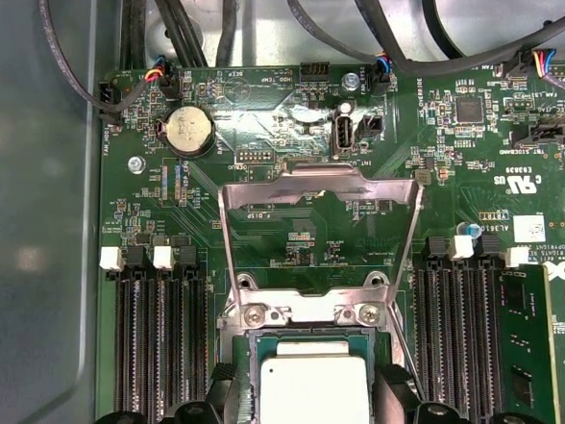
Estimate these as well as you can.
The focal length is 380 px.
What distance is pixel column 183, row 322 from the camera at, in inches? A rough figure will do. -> 6 inches
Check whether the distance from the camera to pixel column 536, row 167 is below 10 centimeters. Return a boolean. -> false
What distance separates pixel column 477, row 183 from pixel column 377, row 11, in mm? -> 85 millimeters
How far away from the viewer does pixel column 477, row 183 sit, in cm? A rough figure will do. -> 16 centimeters
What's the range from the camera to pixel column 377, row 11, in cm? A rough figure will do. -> 12 centimeters
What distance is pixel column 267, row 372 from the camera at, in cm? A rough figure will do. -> 15 centimeters
